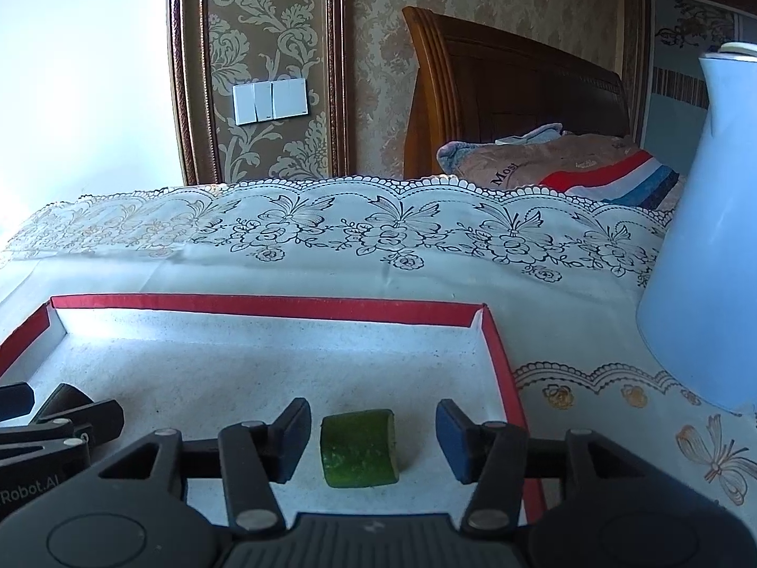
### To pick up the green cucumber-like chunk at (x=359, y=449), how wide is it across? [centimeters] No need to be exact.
3

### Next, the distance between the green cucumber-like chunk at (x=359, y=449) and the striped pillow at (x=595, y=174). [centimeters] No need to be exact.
122

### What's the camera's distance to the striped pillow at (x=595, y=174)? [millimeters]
1027

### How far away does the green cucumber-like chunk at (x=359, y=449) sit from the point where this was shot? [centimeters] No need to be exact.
15

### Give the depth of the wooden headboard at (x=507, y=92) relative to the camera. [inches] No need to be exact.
44

